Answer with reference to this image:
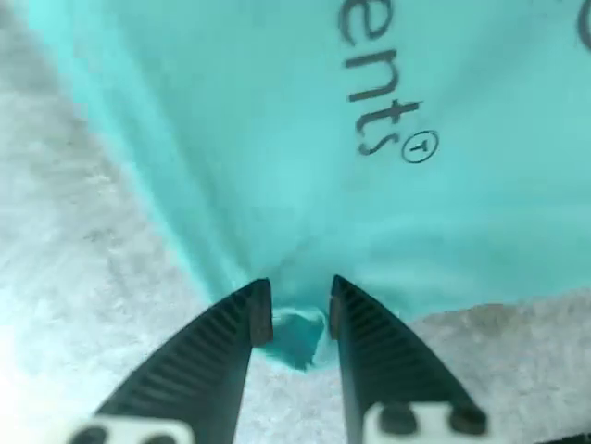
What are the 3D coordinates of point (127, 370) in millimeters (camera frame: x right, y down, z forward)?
(-81, 71, 202)

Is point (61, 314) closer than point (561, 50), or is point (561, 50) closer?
point (561, 50)

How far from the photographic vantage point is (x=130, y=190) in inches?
5.82

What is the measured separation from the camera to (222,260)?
15.8 cm

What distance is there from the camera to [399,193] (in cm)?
14.6

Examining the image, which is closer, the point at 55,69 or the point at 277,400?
the point at 55,69

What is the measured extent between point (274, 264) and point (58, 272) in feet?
0.28

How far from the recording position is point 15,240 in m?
0.16

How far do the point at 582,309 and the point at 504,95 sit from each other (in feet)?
0.43

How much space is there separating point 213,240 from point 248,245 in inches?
0.52

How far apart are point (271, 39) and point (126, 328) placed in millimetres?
138

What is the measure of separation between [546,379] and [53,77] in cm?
27.2

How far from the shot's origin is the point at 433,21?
0.12 metres

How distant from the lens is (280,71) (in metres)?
0.12

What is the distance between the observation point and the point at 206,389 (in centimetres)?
8.8

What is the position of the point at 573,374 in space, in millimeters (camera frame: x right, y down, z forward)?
(156, 86, 235)

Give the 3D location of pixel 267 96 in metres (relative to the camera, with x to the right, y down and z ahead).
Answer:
(-0.008, -0.038, 0.126)

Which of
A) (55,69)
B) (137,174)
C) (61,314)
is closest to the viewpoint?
(55,69)

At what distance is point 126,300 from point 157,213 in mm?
48

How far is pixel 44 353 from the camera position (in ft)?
0.63

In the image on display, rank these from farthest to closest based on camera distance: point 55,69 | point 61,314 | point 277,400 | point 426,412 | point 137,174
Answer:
point 277,400, point 61,314, point 137,174, point 55,69, point 426,412

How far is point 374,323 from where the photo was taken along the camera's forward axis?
0.357 feet

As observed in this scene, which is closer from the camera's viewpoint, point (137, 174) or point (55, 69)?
point (55, 69)
